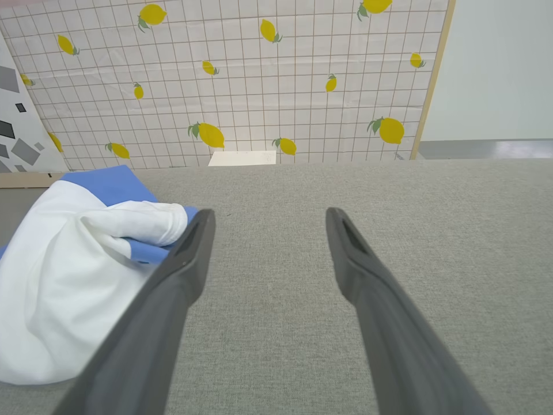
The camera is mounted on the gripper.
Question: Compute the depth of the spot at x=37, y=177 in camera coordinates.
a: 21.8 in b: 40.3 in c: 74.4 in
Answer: b

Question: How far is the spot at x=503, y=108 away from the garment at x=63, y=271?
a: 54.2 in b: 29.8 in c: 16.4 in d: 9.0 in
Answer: a

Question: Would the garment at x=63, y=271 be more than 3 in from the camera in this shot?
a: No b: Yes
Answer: b

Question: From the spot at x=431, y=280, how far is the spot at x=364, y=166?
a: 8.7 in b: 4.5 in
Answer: a

